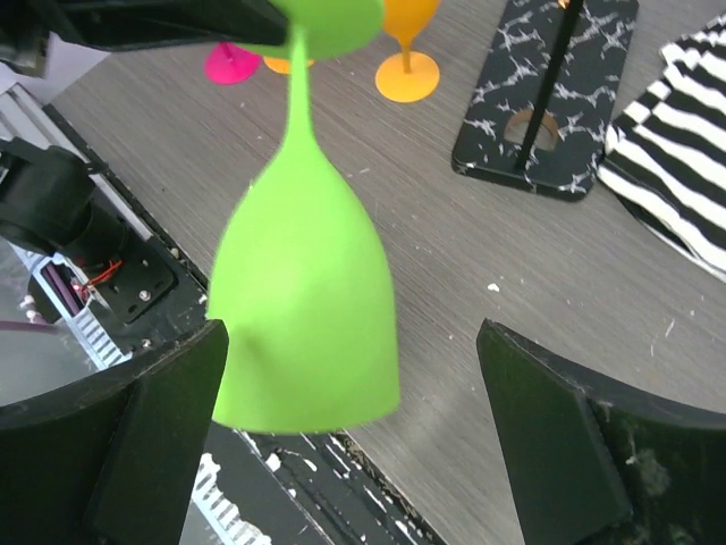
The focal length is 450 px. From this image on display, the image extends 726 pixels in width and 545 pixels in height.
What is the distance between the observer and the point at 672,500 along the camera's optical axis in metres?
0.060

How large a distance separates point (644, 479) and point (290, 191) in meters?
0.139

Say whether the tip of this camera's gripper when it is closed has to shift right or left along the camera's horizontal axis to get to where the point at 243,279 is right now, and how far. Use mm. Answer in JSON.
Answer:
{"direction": "left", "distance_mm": 39}

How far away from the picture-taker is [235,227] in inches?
6.99

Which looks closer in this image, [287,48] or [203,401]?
[203,401]

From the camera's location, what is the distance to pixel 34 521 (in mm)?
65

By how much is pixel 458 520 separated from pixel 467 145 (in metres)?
0.347

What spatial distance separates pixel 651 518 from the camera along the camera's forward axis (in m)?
0.066

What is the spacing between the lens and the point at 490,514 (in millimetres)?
358

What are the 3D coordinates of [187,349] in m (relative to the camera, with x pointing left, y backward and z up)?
(0.044, -0.117, -0.019)

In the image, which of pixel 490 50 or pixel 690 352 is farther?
pixel 490 50

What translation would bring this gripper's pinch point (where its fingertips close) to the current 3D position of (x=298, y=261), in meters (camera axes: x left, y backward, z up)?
(0.018, -0.007, 0.023)

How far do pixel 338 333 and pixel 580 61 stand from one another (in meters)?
0.469

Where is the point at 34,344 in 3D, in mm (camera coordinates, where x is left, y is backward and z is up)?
(340, -465, -71)

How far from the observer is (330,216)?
0.165 m

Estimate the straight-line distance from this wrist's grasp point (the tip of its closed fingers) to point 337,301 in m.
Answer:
0.013

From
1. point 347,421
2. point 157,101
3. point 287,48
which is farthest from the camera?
point 157,101

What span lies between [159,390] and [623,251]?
43.5cm

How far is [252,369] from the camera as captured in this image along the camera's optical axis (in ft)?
0.521

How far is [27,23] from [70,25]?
1.4 centimetres

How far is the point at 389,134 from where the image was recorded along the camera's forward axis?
1.625 ft

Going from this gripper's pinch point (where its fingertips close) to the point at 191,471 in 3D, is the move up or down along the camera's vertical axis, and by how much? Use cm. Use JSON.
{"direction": "down", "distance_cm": 3.4}

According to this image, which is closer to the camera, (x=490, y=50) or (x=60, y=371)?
(x=60, y=371)

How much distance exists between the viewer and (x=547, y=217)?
437 mm

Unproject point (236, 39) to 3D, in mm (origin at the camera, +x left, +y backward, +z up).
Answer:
(50, -183, 99)

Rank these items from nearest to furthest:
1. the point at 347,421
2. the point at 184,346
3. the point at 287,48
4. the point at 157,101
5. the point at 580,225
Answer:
the point at 184,346, the point at 347,421, the point at 287,48, the point at 580,225, the point at 157,101

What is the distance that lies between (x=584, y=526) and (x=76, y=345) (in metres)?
0.503
